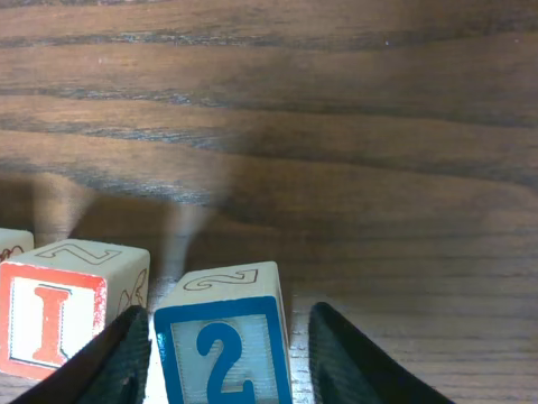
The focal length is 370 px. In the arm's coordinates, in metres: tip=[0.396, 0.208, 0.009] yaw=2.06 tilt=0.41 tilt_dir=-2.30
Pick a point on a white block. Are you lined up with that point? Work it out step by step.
White block: at (72, 284)
Going straight down, the gripper lands at: (223, 334)
Error right in the image: about -0.035 m
Error up in the image: about 0.014 m
Image right, in the arm's axes = (cos(yaw), sin(yaw)) = (cos(2.06), sin(2.06)) = (-0.470, 0.883)
Image up, in the arm's axes = (-sin(yaw), cos(yaw)) = (-0.883, -0.470)
Move = error right * image right + error up * image up = -0.035 * (-0.470, 0.883) + 0.014 * (-0.883, -0.470) = (0.004, -0.037) m
Target = tip + move = (0.396, 0.208) + (0.004, -0.037) = (0.400, 0.171) m
Distance to move = sqrt(0.004^2 + (-0.037)^2) = 0.037 m
Lined up (within 0.02 m)? 0.037 >= 0.02, so no
